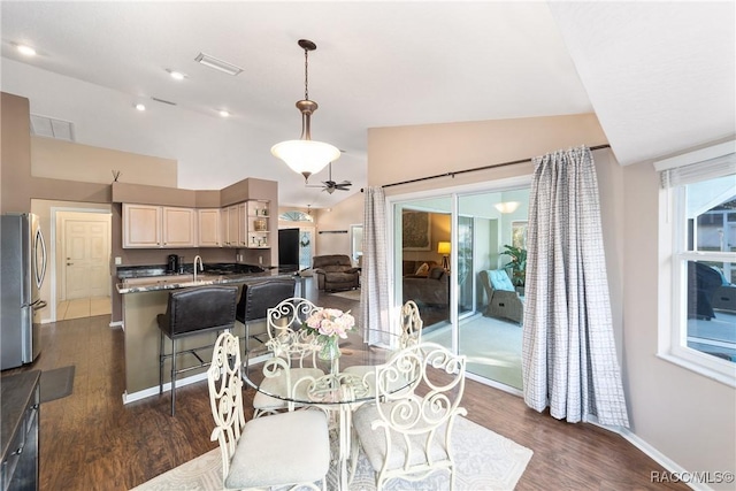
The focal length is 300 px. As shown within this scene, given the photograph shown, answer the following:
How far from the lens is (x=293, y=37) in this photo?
2240 mm

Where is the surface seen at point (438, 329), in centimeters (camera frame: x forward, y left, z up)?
(393, -91, -108)

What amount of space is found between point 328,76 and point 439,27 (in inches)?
46.4

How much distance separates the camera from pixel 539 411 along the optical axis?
249cm

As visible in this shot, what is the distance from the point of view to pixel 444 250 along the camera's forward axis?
372 cm

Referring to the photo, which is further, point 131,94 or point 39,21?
point 131,94

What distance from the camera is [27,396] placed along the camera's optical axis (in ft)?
3.90

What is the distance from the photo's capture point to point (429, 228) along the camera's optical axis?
3922mm

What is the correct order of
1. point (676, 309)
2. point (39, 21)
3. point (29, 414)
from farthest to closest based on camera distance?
point (39, 21) > point (676, 309) > point (29, 414)

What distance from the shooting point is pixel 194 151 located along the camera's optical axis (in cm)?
588

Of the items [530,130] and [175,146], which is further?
[175,146]

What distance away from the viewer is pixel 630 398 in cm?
223

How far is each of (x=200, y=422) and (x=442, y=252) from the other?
294 cm

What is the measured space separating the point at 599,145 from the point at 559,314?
1333 mm

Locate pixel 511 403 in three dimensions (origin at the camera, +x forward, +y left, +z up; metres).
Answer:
(2.74, -1.29, -1.42)

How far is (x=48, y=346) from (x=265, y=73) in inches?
185

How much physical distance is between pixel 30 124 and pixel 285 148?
491 centimetres

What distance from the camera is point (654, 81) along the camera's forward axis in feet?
4.37

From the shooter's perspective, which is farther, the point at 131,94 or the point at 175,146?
the point at 175,146

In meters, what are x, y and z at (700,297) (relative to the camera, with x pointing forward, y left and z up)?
(1.92, -2.10, -0.33)

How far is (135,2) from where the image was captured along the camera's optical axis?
2090mm

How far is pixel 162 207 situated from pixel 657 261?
666cm

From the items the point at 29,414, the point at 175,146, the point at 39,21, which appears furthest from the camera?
the point at 175,146
